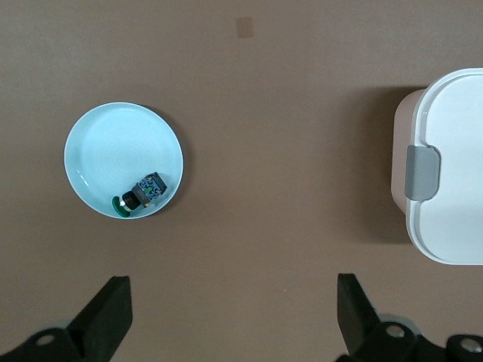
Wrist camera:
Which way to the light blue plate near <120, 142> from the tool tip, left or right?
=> left
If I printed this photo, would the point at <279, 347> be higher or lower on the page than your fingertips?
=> lower
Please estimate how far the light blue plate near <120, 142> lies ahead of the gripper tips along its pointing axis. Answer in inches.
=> 16 in
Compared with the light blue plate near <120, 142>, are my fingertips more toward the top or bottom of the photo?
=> bottom
